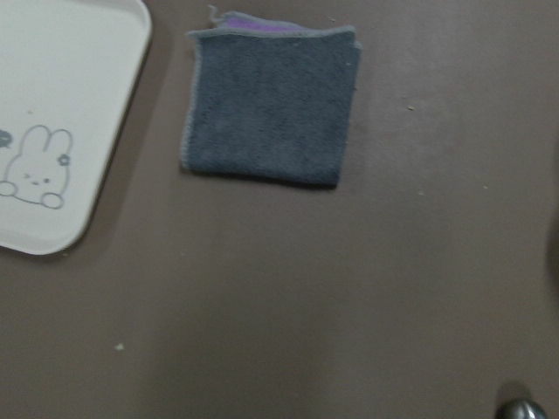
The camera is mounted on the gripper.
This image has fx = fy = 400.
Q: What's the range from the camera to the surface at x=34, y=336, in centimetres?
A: 30.3 centimetres
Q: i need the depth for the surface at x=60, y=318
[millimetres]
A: 304 millimetres
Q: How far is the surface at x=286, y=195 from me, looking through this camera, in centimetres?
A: 30.7 centimetres
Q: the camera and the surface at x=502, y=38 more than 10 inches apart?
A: Yes
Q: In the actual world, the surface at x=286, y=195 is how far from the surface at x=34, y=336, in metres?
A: 0.218 metres
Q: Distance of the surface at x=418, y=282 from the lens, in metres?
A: 0.291 metres
